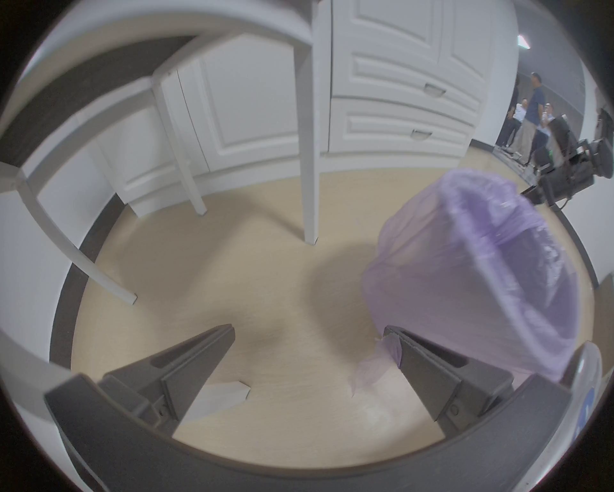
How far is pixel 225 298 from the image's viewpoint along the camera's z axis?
310 mm

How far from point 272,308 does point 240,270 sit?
118mm

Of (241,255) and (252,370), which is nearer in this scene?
(252,370)

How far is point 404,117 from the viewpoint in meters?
0.444

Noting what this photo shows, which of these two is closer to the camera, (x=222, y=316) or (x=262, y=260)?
(x=222, y=316)

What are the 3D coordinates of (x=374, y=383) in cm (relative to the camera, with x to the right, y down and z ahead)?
(10.9, 22.0, 20.8)

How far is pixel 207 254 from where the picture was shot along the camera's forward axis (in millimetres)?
381

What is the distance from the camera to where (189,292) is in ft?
1.039

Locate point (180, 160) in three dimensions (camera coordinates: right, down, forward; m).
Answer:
(-0.325, -0.221, 0.332)

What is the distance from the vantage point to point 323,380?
0.716ft

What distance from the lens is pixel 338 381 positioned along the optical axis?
215 mm

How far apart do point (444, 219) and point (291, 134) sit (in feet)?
1.641

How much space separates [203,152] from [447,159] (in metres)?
1.068

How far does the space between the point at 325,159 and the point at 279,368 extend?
2.009ft

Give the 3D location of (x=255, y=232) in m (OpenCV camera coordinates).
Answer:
(-0.134, -0.037, 0.418)

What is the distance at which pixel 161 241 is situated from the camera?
0.416 metres

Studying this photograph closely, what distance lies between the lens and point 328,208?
0.467 metres

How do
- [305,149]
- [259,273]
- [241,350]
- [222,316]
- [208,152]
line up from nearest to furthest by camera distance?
1. [305,149]
2. [241,350]
3. [222,316]
4. [259,273]
5. [208,152]

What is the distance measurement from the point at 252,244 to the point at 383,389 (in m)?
0.397

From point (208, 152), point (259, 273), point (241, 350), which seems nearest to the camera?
point (241, 350)

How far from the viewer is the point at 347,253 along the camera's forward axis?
37.0 centimetres

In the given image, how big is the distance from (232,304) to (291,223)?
24.3 centimetres

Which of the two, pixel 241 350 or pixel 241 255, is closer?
pixel 241 350
